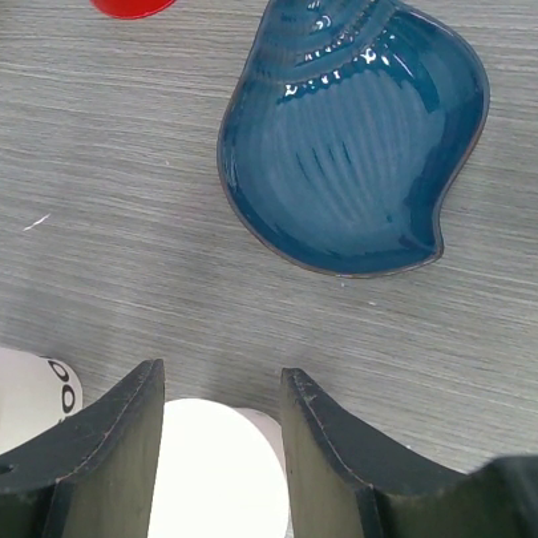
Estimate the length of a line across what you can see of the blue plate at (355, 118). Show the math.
Real size: about 14.5 cm
Opposite edges: (234, 95), (458, 169)
Size in pixels = sqrt((458 - 234)^2 + (169 - 95)^2) = 236 px
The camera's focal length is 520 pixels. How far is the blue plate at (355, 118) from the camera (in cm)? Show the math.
Distance = focal length * real size / size in pixels = 520 * 14.5 / 236 = 31.9 cm
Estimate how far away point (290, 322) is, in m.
0.340
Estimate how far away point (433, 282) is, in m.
0.318
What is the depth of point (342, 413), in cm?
10.5
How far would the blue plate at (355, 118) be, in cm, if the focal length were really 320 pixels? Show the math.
Distance = focal length * real size / size in pixels = 320 * 14.5 / 236 = 19.7 cm
